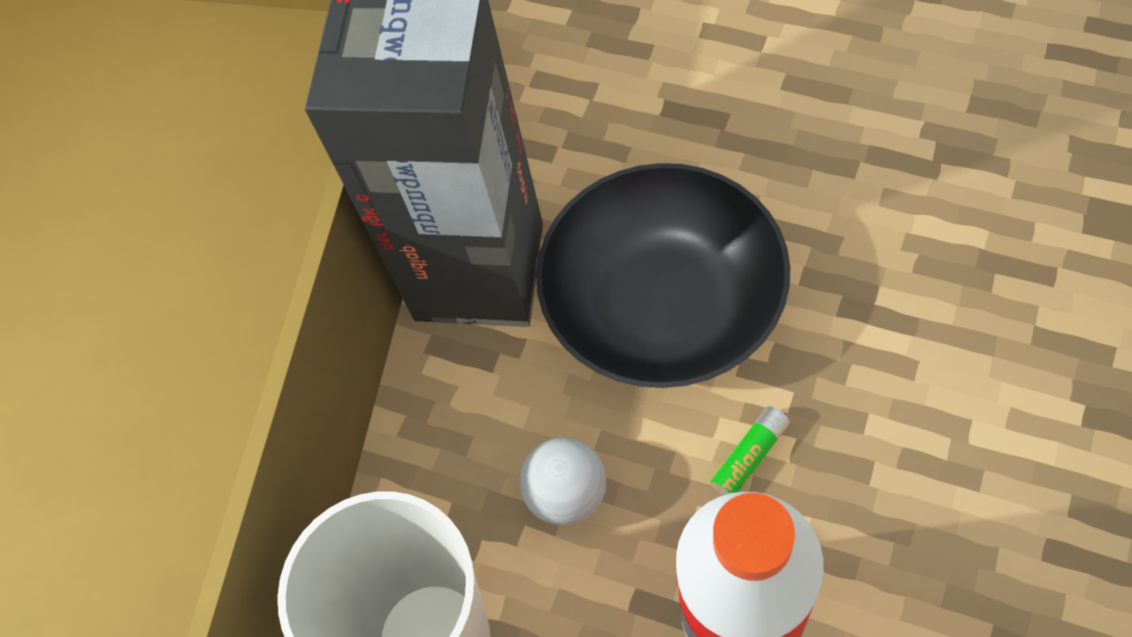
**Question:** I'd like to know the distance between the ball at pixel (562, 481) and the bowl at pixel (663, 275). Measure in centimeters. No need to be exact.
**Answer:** The vector from the ball at pixel (562, 481) to the bowl at pixel (663, 275) has a length of 14 centimetres.

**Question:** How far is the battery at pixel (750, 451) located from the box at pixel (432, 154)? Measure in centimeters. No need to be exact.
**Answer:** Taking depth into account, the battery at pixel (750, 451) and the box at pixel (432, 154) are 22 centimetres apart.

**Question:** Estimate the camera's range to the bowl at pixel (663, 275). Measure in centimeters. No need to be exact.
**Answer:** The bowl at pixel (663, 275) lies at roughly 64 centimetres from the camera.

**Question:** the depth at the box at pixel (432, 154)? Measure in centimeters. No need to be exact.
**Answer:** The estimated depth of the box at pixel (432, 154) from the camera is 49 centimetres.

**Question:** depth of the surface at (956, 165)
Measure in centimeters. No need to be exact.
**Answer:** The camera is separated from the surface at (956, 165) by 66 centimetres.

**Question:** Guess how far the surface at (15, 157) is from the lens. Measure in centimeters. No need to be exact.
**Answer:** The surface at (15, 157) has a depth from the camera of 72 centimetres.

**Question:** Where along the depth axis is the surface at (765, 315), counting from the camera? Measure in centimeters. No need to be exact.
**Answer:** Looking through the camera, the surface at (765, 315) is about 60 centimetres away.

